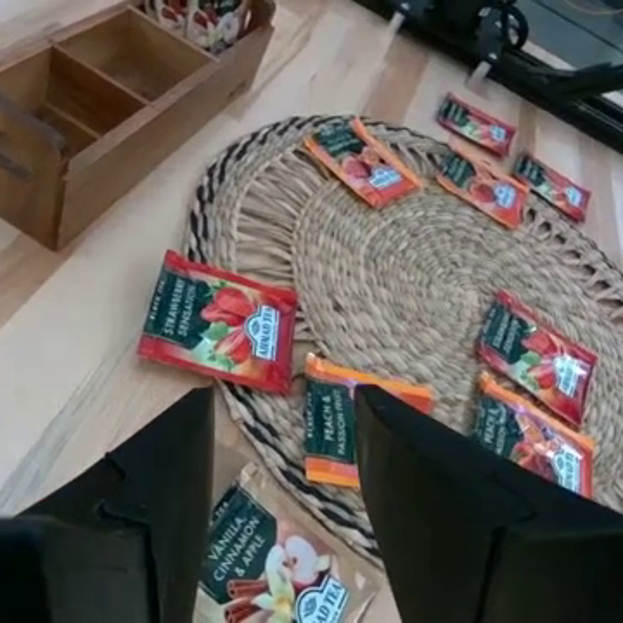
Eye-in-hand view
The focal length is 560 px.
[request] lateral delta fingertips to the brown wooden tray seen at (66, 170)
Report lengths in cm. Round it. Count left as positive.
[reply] 8
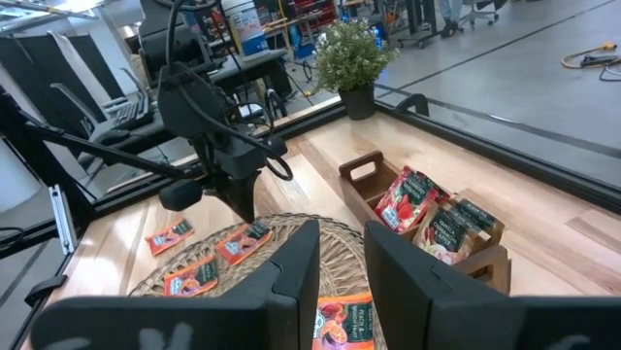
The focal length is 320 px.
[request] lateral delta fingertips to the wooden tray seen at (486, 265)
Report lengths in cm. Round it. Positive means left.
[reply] -14
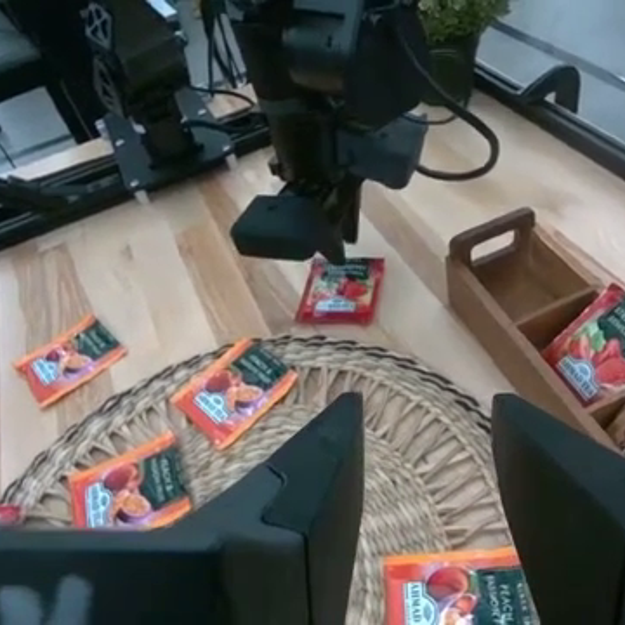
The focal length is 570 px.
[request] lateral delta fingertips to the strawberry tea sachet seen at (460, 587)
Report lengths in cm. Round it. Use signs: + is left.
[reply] -3
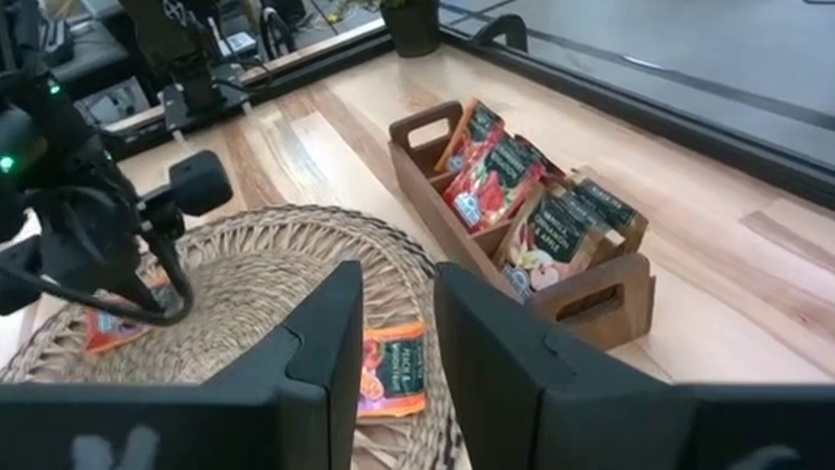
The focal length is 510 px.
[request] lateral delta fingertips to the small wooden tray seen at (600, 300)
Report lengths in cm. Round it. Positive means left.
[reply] -13
